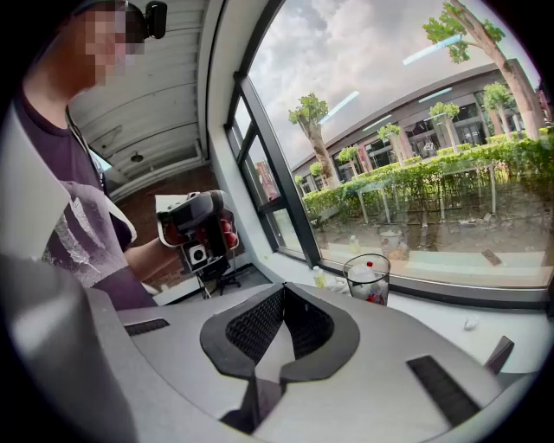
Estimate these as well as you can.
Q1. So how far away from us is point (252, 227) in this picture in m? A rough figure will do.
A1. About 1.6 m

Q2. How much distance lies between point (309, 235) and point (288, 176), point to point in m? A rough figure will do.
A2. About 0.5 m

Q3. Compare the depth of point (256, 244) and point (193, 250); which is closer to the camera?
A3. Point (193, 250)

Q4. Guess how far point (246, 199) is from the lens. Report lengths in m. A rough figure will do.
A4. About 1.6 m

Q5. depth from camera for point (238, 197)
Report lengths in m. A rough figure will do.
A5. About 1.6 m

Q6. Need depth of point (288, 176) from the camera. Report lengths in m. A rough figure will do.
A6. About 1.0 m

